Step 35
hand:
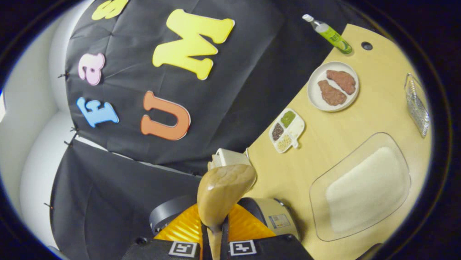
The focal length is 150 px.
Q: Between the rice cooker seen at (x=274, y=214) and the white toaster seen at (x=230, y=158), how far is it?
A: about 385 millimeters
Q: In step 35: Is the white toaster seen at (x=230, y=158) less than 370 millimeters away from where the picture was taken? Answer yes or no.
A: no
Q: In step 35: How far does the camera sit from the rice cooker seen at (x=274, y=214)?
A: about 313 millimeters
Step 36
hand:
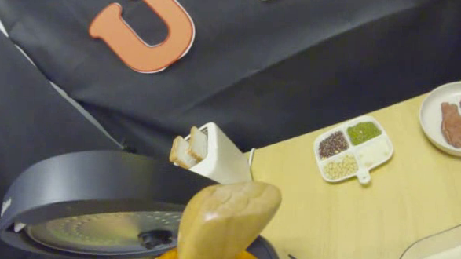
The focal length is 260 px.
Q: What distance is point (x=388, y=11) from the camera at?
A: about 484 millimeters
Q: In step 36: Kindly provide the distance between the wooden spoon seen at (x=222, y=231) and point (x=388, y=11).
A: about 700 millimeters
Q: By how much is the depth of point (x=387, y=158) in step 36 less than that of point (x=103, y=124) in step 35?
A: 299 millimeters
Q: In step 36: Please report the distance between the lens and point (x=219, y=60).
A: about 683 millimeters
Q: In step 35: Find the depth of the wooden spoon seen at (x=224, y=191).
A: about 80 millimeters
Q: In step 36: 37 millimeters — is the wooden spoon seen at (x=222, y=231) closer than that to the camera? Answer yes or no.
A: no
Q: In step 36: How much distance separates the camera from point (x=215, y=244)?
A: about 82 millimeters
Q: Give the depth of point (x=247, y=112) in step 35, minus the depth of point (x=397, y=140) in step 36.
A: 296 millimeters
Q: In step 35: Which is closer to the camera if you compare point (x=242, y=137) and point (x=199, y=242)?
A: point (x=199, y=242)
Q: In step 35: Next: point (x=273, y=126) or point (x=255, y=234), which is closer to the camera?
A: point (x=255, y=234)
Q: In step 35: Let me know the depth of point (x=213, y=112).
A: about 760 millimeters
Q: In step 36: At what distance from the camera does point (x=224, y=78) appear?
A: about 711 millimeters
